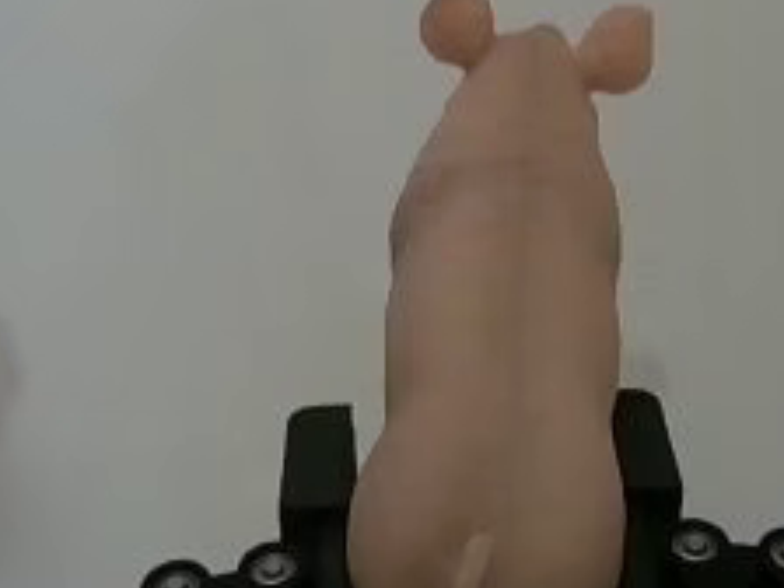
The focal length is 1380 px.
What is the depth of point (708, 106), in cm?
28.1
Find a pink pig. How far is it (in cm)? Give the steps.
Position in the image: (495, 306)
Edge pixels: (386, 335), (619, 366)
Apparent span = √((619 − 386)² + (366 − 335)²) = 235 px
Physical span ≈ 2.7 cm
Depth = focal length × physical span ÷ apparent span = 1380 × 2.7 ÷ 235 = 15.9 cm
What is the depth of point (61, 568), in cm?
20.5
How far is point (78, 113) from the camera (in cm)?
26.7
